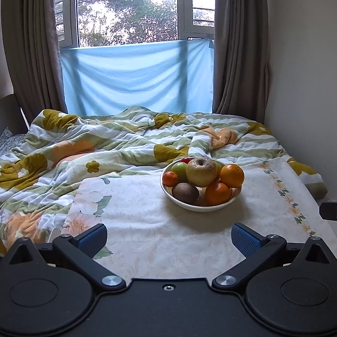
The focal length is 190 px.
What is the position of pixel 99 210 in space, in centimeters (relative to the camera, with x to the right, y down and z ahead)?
(-15.9, 9.6, 41.7)

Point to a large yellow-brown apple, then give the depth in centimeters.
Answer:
[201, 171], 40.5 centimeters

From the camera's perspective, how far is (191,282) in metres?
0.060

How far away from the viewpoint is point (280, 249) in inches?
3.08

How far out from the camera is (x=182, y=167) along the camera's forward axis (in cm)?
46.0

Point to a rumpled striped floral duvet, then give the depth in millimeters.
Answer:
(91,155), 871 millimeters

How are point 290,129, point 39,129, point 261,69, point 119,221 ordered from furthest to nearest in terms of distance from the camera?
point 261,69 > point 290,129 > point 39,129 > point 119,221

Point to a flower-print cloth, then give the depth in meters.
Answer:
(143,225), 0.384 meters

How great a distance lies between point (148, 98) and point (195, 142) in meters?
0.837

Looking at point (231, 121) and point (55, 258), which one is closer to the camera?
point (55, 258)

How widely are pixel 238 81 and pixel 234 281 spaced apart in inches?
61.67

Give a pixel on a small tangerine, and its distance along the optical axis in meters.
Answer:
(170,179), 0.435 meters

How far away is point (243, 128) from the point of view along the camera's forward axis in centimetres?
115.2

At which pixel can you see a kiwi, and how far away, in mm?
(185,192), 406 mm

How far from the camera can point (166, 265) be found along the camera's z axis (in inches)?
12.20

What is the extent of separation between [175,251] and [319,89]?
108.1 centimetres

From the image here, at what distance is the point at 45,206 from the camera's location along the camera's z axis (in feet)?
2.206

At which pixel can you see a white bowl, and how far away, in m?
[202,209], 0.376 m

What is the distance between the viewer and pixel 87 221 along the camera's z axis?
0.390 m

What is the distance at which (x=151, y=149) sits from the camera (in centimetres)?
90.4

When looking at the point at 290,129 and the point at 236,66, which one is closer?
the point at 290,129

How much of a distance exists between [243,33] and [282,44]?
0.324 m

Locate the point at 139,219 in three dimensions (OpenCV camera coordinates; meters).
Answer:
(-0.061, 0.108, 0.398)
